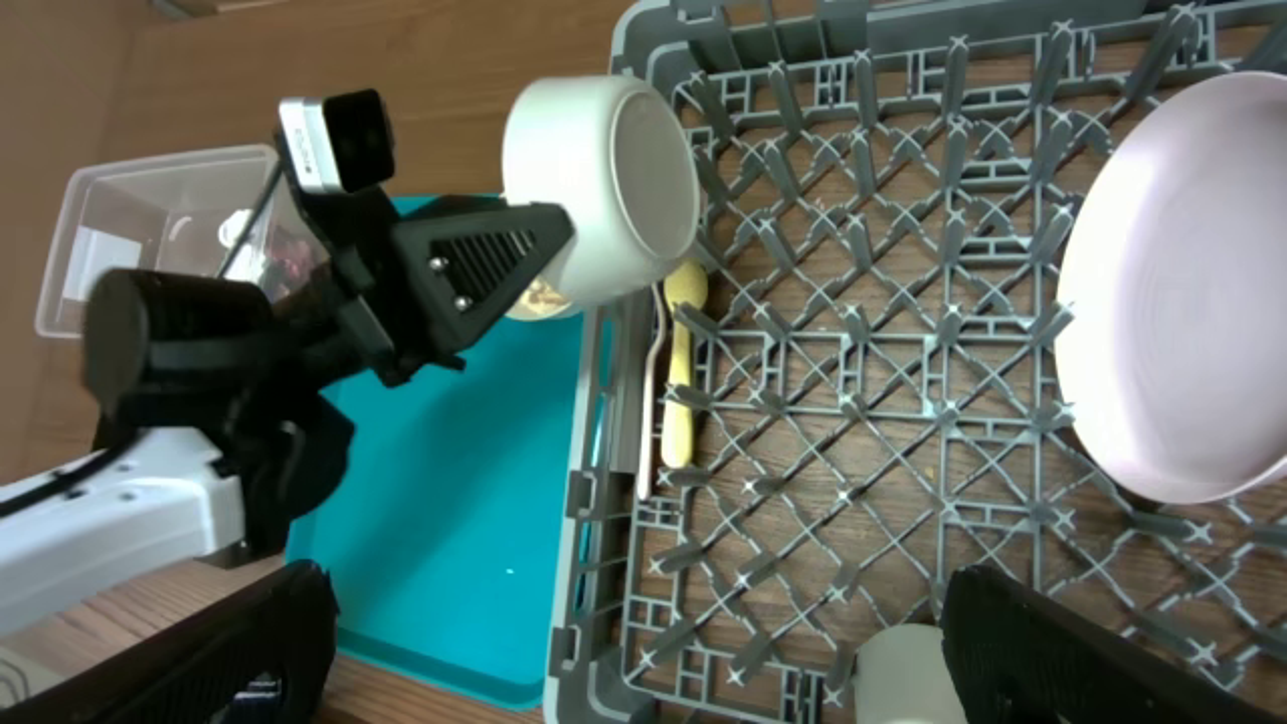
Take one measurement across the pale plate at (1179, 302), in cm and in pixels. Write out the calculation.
Real span ~ 18.5 cm
Edges: (1170, 97), (1170, 503)
Span in the image = 503 - 97 = 406 px
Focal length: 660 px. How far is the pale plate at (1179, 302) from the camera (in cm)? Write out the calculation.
Depth = focal length * real span / span in the image = 660 * 18.5 / 406 = 30.1 cm
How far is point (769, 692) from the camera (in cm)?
42.0
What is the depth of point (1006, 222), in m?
0.410
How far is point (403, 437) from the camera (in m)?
0.582
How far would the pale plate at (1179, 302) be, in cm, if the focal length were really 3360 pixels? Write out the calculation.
Depth = focal length * real span / span in the image = 3360 * 18.5 / 406 = 153.1 cm
